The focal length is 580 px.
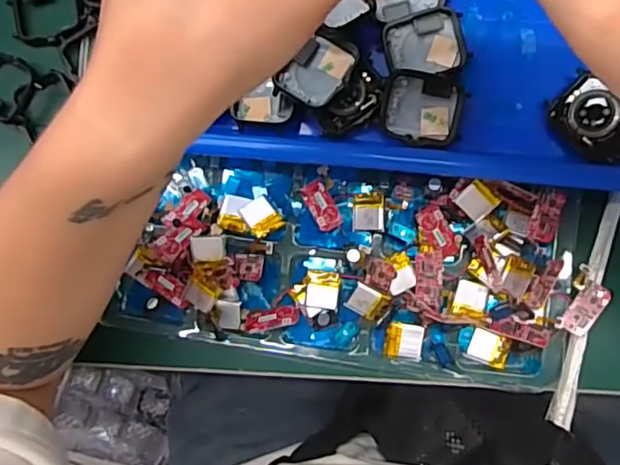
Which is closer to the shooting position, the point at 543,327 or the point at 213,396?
the point at 543,327

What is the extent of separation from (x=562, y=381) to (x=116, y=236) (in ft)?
0.775

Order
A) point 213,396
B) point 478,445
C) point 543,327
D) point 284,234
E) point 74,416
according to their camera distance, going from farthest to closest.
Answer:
1. point 74,416
2. point 213,396
3. point 478,445
4. point 284,234
5. point 543,327

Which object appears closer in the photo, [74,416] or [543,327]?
[543,327]

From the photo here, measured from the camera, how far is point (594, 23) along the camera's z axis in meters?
0.146

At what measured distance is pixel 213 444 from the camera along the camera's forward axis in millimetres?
505

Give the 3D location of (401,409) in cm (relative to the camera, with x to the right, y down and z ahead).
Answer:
(7.0, 13.5, 44.0)

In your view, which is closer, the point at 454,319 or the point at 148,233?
the point at 454,319

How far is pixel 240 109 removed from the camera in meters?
0.322

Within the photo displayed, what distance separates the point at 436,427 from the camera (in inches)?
16.66

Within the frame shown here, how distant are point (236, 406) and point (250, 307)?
21.0 centimetres

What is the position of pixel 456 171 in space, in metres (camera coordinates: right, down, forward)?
(0.081, -0.034, 0.317)

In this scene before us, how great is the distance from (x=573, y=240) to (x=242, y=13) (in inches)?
9.19

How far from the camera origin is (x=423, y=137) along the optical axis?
1.024 ft

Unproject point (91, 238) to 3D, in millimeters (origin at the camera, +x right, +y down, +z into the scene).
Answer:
(-77, 2, 208)

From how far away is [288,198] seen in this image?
0.332 metres

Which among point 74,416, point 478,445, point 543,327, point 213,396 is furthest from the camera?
point 74,416

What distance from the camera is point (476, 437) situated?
0.406 m

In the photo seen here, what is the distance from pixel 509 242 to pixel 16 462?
0.254 metres

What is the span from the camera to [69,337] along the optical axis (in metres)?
0.267

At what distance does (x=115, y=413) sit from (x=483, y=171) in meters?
0.735

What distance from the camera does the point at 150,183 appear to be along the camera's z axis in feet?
0.654

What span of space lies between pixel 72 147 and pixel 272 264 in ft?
0.548
